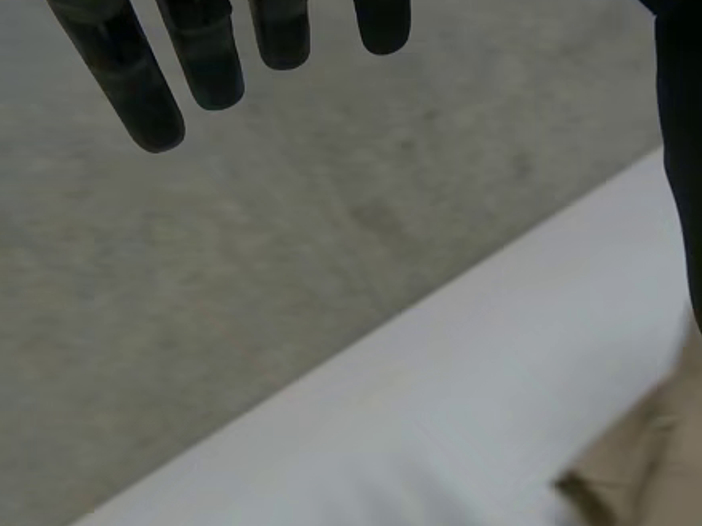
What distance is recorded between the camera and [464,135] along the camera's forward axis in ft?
2.22

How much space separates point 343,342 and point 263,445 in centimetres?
15.4

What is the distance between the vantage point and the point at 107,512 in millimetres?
576

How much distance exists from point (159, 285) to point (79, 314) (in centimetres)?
7.3

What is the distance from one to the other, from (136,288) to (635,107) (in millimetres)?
598

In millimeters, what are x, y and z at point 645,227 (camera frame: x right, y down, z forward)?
(265, -32, 546)

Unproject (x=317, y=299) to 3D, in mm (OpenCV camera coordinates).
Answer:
(-33, 38, 646)

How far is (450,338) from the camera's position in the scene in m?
0.55

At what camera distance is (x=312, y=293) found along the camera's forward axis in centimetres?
64.4

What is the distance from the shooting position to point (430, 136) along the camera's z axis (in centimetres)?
66.6

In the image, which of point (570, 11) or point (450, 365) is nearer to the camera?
point (450, 365)

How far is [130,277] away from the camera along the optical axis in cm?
59.3

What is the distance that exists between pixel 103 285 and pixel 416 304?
0.31 meters

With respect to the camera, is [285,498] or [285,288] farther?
[285,288]

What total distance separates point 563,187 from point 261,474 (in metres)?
0.47

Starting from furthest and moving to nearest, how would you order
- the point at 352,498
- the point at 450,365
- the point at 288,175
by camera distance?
1. the point at 288,175
2. the point at 450,365
3. the point at 352,498

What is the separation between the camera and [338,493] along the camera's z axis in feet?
1.34

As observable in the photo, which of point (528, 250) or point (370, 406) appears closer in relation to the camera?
point (370, 406)

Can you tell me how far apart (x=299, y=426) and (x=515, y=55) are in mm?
457

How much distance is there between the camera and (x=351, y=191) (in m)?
0.65

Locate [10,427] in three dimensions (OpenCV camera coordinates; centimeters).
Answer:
(-30.2, 14.7, 57.5)

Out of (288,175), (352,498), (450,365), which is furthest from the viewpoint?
(288,175)

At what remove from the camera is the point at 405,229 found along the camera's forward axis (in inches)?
26.26
